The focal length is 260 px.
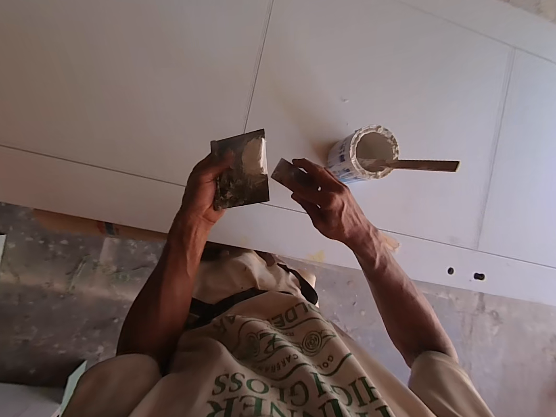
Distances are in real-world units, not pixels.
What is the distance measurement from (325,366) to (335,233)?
0.606 ft

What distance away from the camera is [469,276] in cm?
73.4

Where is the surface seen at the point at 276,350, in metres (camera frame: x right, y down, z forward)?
(-0.002, 0.173, 0.317)

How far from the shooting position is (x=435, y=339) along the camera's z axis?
0.40 metres

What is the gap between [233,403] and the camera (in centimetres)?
24.6

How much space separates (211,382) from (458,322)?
6.286 feet

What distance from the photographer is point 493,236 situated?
1.31m

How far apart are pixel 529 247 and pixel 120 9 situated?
5.895 feet

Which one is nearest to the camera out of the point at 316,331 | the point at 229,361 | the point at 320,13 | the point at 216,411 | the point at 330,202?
the point at 216,411

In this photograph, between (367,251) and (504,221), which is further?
(504,221)

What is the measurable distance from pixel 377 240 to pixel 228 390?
11.71 inches

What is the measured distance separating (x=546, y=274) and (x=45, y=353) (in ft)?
6.55

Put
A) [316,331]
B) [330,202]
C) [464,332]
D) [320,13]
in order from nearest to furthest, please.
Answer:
[316,331], [330,202], [320,13], [464,332]

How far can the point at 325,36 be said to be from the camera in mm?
728

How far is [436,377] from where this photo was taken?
0.35 metres

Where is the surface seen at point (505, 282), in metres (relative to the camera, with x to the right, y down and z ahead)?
(0.641, 0.208, 0.732)

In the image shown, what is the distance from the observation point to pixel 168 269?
1.352 feet

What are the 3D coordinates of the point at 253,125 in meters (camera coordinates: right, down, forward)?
(-0.058, -0.194, 0.608)

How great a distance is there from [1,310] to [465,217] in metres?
1.97

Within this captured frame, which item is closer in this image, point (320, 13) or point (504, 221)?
point (320, 13)

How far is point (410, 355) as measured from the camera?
1.395 feet

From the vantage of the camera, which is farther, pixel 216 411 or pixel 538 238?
pixel 538 238

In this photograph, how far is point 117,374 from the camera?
322 mm
